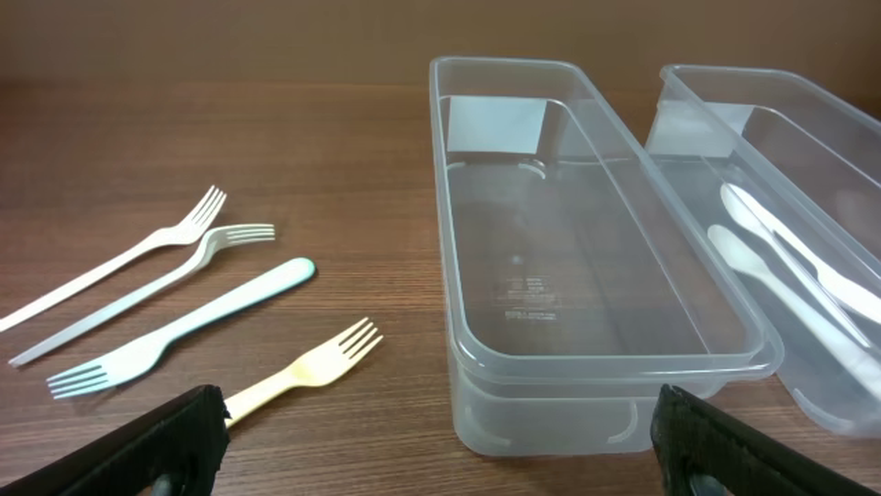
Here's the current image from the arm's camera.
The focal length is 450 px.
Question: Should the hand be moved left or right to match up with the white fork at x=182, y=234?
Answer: Left for the white fork at x=182, y=234.

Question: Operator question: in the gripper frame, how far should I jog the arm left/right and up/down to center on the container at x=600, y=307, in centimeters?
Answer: To line the gripper up with the container at x=600, y=307 in its own frame, it should move 11.1 cm to the right and 10.3 cm down.

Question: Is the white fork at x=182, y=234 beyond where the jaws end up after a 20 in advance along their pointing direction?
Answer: No.

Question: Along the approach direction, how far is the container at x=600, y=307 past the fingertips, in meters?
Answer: The container at x=600, y=307 is 0.193 m ahead.

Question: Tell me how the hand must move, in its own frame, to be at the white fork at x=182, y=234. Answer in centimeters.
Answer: Move 19.8 cm to the left, 6.6 cm down and 23.7 cm forward.

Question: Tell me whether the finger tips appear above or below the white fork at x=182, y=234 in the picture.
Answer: The finger tips appear below the white fork at x=182, y=234 in the picture.

